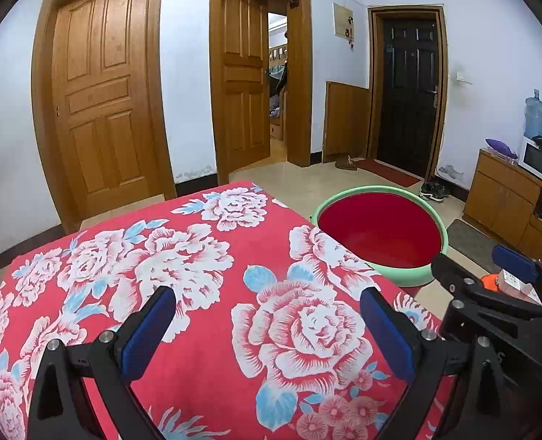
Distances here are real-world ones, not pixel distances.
Measured point to point, the spot at (220, 79) and the spot at (254, 175) are 0.9 meters apart.
From the look of it, the spot at (209, 177) is 1.7 meters from the camera.
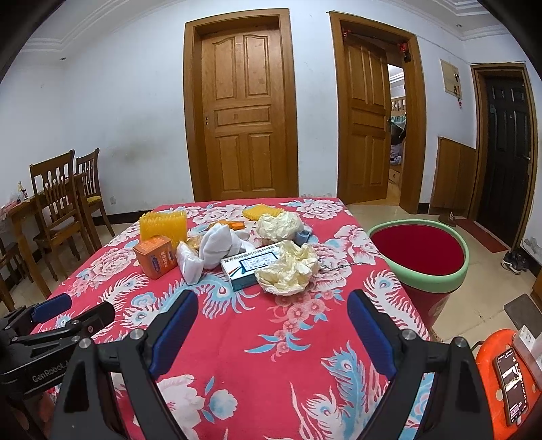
Measured point to point, the spot at (324, 65) and the spot at (391, 313) are 1.9 meters apart.
From the look of it, the spot at (391, 313) is 0.2 meters from the camera.
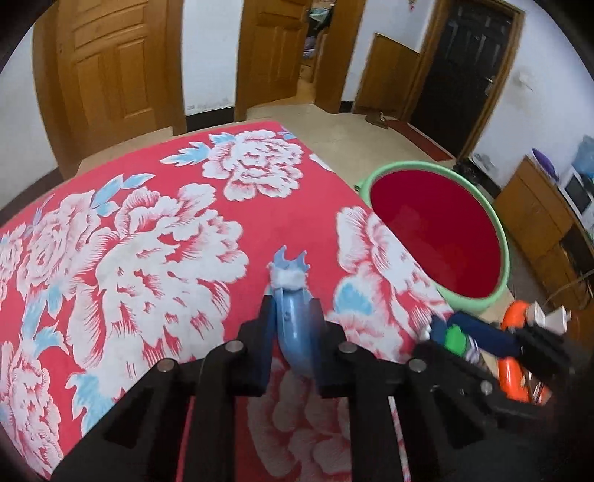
Measured point to point, the spot at (334, 112) and the spot at (177, 176) are 2.1 meters apart.
From the look of it, the spot at (156, 104) is 1.1 meters from the camera.
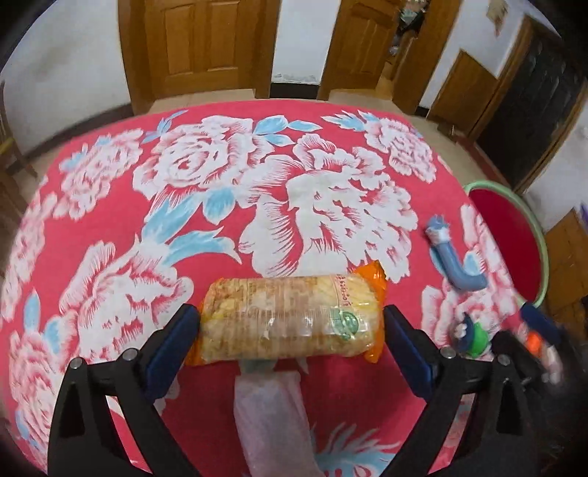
Measured point to point, the spot at (248, 372) and the spot at (249, 198) are 0.1 meters apart.
From the look of it, the spot at (315, 182) is 0.2 meters from the camera.
